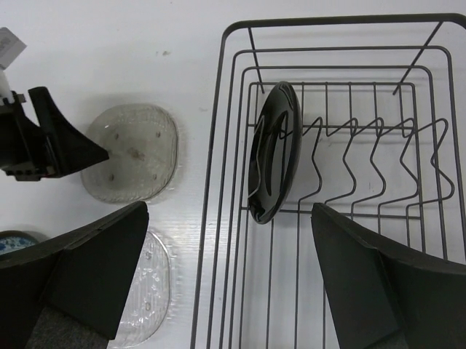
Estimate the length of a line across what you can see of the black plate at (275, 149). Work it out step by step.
Real size: about 13.8 cm
Opposite edges: (263, 223), (287, 82)
Size in the image = sqrt((287 - 263)^2 + (223 - 82)^2) = 143 px
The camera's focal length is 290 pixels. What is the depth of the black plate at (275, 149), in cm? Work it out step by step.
Depth = focal length * real size / size in the image = 290 * 13.8 / 143 = 28.0 cm
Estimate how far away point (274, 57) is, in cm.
41.6
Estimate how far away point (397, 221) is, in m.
0.34
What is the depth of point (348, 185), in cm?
35.8
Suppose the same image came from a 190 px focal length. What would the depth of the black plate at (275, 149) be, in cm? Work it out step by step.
Depth = focal length * real size / size in the image = 190 * 13.8 / 143 = 18.3 cm
